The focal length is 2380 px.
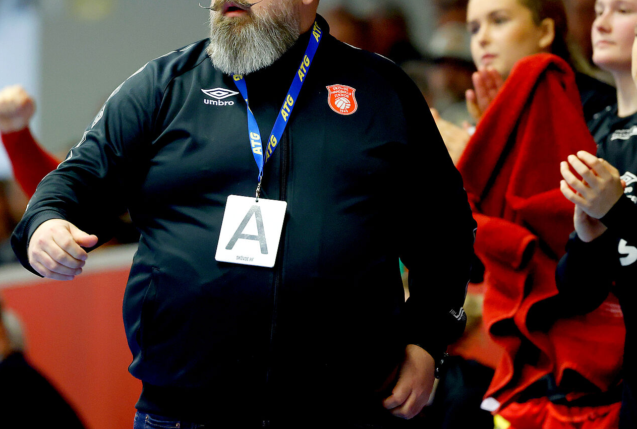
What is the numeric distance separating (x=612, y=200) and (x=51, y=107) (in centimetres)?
1511

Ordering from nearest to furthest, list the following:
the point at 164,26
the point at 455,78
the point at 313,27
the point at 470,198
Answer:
the point at 313,27, the point at 470,198, the point at 455,78, the point at 164,26

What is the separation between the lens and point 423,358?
206 inches

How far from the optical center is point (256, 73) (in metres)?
5.34

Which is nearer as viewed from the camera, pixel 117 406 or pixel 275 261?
pixel 275 261

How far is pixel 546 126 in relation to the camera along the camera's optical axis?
20.7 ft

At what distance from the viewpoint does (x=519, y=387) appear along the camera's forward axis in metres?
6.37

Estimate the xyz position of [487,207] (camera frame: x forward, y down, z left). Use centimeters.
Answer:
(653, -2, -46)

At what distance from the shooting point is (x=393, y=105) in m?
5.35

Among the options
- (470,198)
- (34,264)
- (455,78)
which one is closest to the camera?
(34,264)

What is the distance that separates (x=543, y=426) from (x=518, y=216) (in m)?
0.57

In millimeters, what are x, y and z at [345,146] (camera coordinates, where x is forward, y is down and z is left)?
(5155, -146, -59)

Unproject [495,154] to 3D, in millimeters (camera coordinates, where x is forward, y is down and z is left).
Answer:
(6379, -162, -474)

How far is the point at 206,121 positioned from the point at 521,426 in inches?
66.0

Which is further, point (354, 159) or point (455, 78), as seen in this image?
point (455, 78)

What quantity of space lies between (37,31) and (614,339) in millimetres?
14520

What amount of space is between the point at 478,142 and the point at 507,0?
86 centimetres

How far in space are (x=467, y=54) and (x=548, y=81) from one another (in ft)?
21.8

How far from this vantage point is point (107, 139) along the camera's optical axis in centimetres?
526

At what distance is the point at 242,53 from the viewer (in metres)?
5.28

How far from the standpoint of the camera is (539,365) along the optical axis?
20.9 ft

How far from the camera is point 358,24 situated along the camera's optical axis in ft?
54.1

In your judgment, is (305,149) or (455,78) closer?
(305,149)
